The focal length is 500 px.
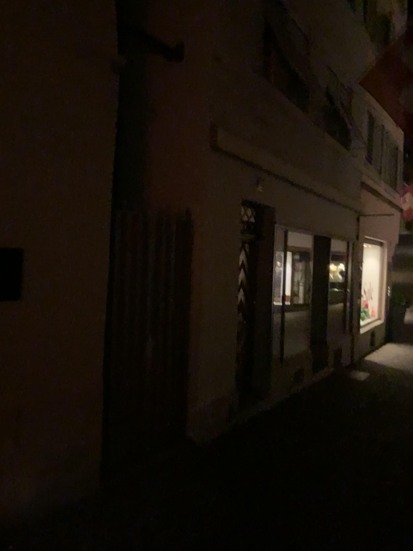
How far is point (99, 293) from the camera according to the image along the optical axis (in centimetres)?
350

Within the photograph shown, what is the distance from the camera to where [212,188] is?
470 centimetres

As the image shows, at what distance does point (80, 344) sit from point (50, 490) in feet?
3.10

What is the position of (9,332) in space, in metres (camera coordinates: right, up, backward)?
(-1.15, -0.33, -2.87)

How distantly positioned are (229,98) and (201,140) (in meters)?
0.49

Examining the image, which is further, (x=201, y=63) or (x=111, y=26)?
(x=201, y=63)

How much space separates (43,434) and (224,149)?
2.96m

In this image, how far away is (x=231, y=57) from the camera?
4.68 metres

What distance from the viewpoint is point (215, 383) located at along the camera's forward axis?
4.94m

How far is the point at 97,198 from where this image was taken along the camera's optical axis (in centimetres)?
342

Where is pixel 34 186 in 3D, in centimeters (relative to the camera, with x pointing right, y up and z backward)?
(-102, 53, -293)

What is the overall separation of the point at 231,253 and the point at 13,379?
8.58ft

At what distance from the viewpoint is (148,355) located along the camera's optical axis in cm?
416

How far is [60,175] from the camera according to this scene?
3104 mm

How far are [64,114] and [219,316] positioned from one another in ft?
8.34

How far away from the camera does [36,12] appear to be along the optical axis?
9.35 feet

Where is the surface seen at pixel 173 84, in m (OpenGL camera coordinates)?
(-0.31, 1.81, -4.67)

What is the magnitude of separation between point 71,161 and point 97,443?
6.50 feet

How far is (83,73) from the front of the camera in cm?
320
